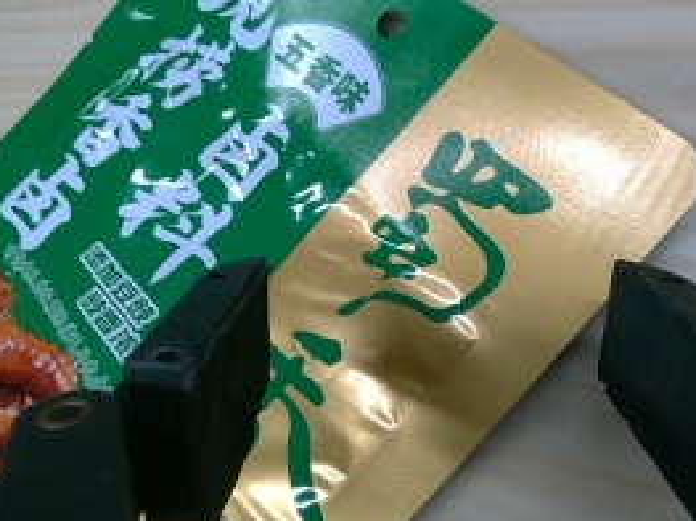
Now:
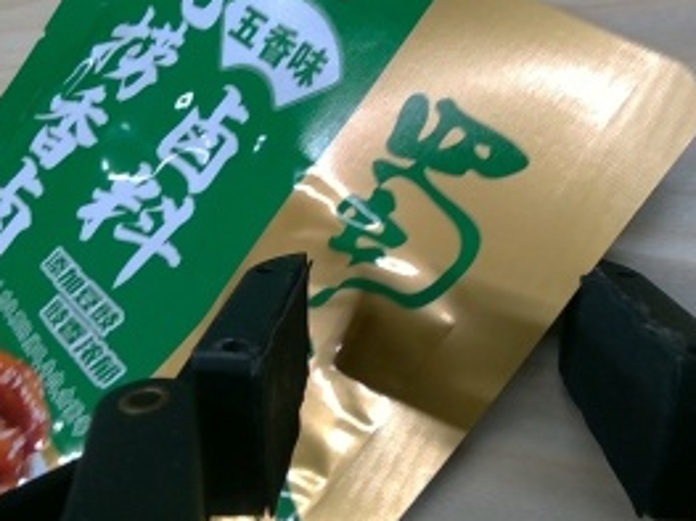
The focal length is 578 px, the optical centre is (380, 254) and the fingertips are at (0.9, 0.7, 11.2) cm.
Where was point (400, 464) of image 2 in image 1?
[420, 461]
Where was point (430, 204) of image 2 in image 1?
[460, 231]
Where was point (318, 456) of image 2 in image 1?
[342, 452]
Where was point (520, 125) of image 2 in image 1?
[547, 171]
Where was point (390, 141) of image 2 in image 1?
[426, 171]
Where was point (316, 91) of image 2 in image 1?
[357, 118]
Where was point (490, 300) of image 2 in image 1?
[513, 318]
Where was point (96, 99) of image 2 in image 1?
[141, 105]
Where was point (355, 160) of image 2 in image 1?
[392, 184]
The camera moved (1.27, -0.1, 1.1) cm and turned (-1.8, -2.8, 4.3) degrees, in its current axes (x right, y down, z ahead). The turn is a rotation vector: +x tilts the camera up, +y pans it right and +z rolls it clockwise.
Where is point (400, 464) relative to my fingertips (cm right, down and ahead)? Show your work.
In image 1: (420, 461)
Lens distortion: small
Without the rotation = (420, 461) rotated by (1.8, 2.8, -4.3) degrees = (463, 437)
Disparity in x = 463 - 400 = 63 px
Pixels from centre = 463 - 380 = 83 px
Depth = (focal length × move right - pixels from centre × move ahead) / disparity = (578 × 1.27 - 83 × 1.1) / 63 = (734.06 - 91.3) / 63 = 642.76 / 63 = 10.2 cm
Right of the camera = (x - centre x) × depth / focal length = (400 - 380) × 10.2 / 578 = 0.4 cm
Down from the camera = (y - centre y) × depth / focal length = (464 - 254) × 10.2 / 578 = 3.7 cm
From the fingertips = (right, down, depth) - fingertips = (0.4, 3.7, 10.2) - (0.9, 0.7, 11.2) = (-0.5, 3.0, -1.0) cm
If I closed now, would that point be between the fingertips? no
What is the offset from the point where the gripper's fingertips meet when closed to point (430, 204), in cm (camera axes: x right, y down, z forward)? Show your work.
In image 1: (460, 231)
Lens distortion: small
Without the rotation = (460, 231) rotated by (1.8, 2.8, -4.3) degrees = (487, 205)
Disparity in x = 487 - 430 = 57 px
Pixels from centre = 487 - 380 = 107 px
Depth = (focal length × move right - pixels from centre × move ahead) / disparity = (578 × 1.27 - 107 × 1.1) / 57 = (734.06 - 117.7) / 57 = 616.36 / 57 = 10.8 cm
Right of the camera = (x - centre x) × depth / focal length = (430 - 380) × 10.8 / 578 = 0.9 cm
Down from the camera = (y - centre y) × depth / focal length = (204 - 254) × 10.8 / 578 = -0.9 cm
From the fingertips = (right, down, depth) - fingertips = (0.9, -0.9, 10.8) - (0.9, 0.7, 11.2) = (0.0, -1.6, -0.4) cm
If I closed now, would that point be between the fingertips? maybe
